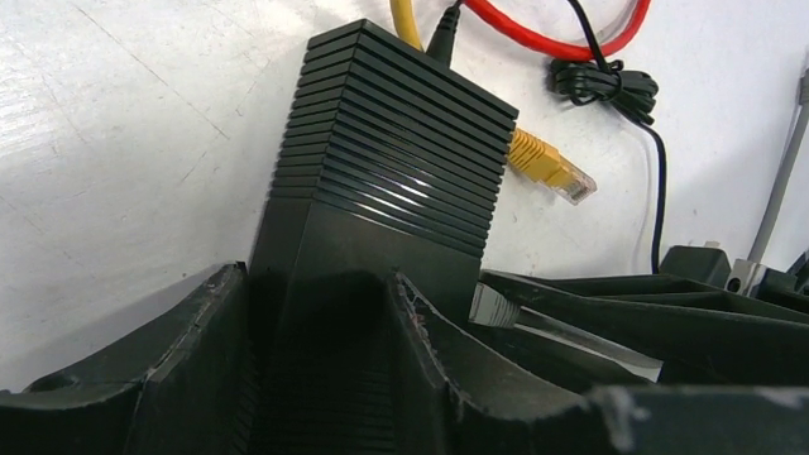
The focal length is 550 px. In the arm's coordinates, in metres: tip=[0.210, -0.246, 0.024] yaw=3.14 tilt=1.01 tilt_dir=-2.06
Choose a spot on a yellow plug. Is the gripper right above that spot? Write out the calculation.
Yellow plug: pixel (537, 161)
Going straight down, the gripper lands at: (316, 281)
Error right in the picture: about 0.105 m
Error up in the picture: about 0.038 m
Picture right, in the arm's axes = (cos(yaw), sin(yaw)) = (cos(3.14), sin(3.14)) = (-1.000, 0.002)
Picture up, in the arm's axes = (-sin(yaw), cos(yaw)) = (-0.002, -1.000)
Move = error right * picture right + error up * picture up = 0.105 * (-1.000, 0.002) + 0.038 * (-0.002, -1.000) = (-0.105, -0.038) m
Target = tip + move = (0.210, -0.246) + (-0.105, -0.038) = (0.105, -0.284) m
Distance to move = sqrt((-0.105)^2 + (-0.038)^2) = 0.112 m
Lined up (within 0.02 m)? 0.112 >= 0.02, so no
